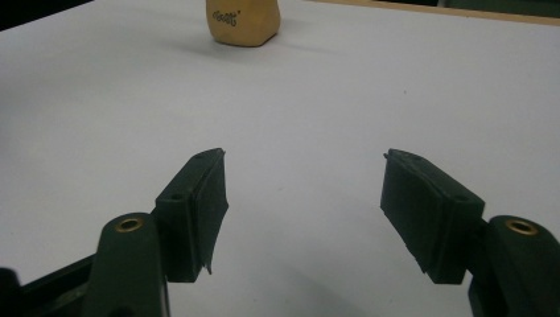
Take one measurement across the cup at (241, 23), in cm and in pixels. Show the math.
True span: about 8.1 cm
Endpoints: (208, 23), (279, 23)
Span in pixels = 279 - 208 = 71 px
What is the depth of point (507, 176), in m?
0.164
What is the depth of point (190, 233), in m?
0.069
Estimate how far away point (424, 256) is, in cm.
7.7
